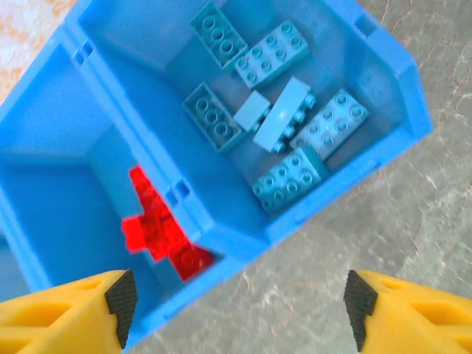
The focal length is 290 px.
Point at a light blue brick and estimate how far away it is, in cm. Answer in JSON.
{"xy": [343, 114], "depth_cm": 23.9}
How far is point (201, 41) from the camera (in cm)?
27.8
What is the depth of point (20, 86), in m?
0.245
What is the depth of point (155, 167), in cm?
19.6
